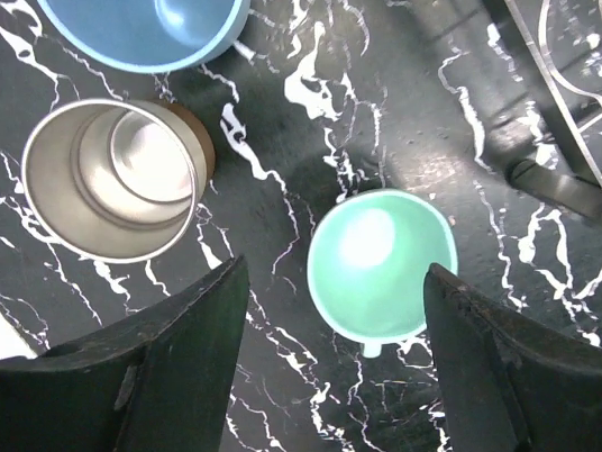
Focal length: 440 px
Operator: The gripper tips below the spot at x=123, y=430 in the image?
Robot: No.
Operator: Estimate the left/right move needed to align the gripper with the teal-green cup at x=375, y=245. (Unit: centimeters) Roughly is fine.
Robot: 3 cm right.
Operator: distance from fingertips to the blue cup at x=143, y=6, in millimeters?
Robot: I estimate 191 mm.
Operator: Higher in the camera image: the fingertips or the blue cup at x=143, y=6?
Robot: The blue cup at x=143, y=6 is higher in the camera image.
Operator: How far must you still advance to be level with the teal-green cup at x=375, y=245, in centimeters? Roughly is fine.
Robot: 10 cm in the pointing direction.
